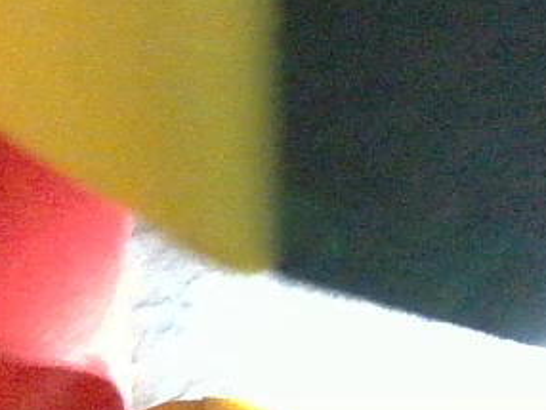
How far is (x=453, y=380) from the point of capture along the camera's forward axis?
0.559 ft

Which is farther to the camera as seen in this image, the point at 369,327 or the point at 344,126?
the point at 369,327

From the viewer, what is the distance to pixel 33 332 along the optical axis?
78 mm

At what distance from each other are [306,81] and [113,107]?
0.039 feet

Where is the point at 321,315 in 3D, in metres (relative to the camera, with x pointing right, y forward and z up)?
(0.008, 0.126, -0.018)

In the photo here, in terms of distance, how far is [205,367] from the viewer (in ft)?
0.346

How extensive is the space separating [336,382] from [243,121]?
9.9 cm

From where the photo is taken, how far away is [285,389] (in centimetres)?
12.1

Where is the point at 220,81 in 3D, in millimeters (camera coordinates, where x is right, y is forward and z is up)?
(-3, 40, 7)

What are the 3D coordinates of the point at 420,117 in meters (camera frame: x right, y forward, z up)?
(0.008, 0.042, 0.005)

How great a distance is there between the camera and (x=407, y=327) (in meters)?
0.149

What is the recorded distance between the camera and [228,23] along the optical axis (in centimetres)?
3.9

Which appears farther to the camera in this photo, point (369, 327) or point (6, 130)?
point (369, 327)

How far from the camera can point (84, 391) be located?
8.5 cm

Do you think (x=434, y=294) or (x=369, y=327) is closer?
(x=434, y=294)

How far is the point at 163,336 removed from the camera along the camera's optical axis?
9.8 centimetres

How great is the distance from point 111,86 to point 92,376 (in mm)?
51

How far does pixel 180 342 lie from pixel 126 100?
6.2 cm

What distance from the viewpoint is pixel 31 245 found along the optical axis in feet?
0.249
